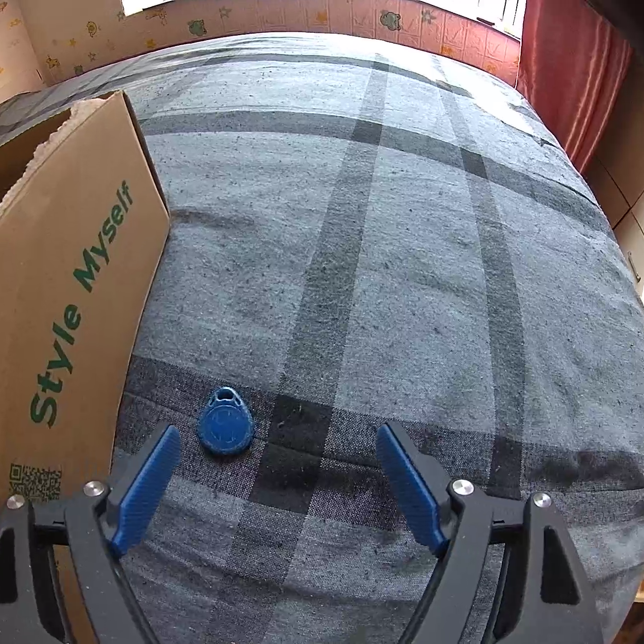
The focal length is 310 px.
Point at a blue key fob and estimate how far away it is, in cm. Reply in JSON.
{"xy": [227, 421], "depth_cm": 14.0}
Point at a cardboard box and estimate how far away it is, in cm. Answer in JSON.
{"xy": [39, 253], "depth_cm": 8.3}
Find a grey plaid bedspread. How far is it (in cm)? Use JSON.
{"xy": [386, 242], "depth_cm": 18.1}
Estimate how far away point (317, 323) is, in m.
0.161
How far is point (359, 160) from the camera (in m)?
0.221
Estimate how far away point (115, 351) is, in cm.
14.2
